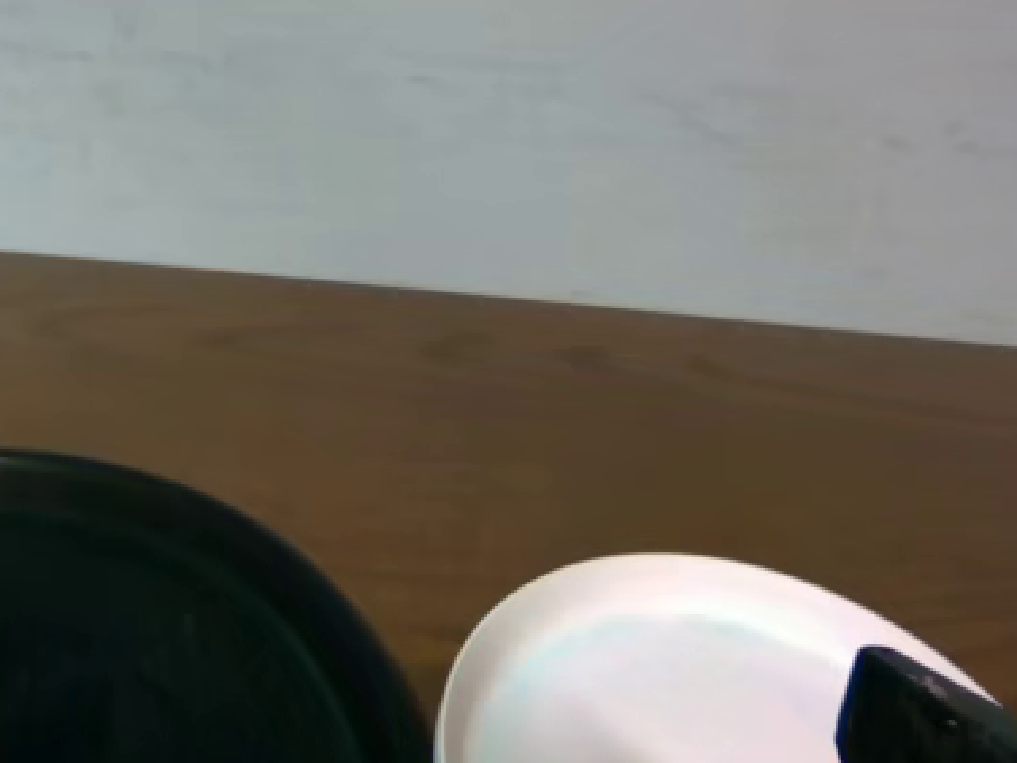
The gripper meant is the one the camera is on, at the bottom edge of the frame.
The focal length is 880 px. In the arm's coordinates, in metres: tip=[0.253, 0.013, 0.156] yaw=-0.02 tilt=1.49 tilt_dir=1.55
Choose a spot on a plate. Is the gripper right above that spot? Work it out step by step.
Plate: pixel (720, 718)
Where the gripper would land: below the picture
Gap right in the picture ≈ 0.121 m
Gap up in the picture ≈ 0.147 m
Picture right, in the arm's axes = (cos(yaw), sin(yaw)) = (cos(-0.02), sin(-0.02)) = (1.000, -0.020)
Picture up, in the arm's axes = (-sin(yaw), cos(yaw)) = (0.020, 1.000)
Move = gap right × picture right + gap up × picture up = 0.121 × (1.000, -0.020) + 0.147 × (0.020, 1.000) = (0.124, 0.145) m
Goal = tip + move = (0.253, 0.013) + (0.124, 0.145) = (0.377, 0.158) m
Length of the move = √(0.124² + 0.145²) = 0.191 m
Lined up (within 0.02 m)? 0.191 ≥ 0.02, so no
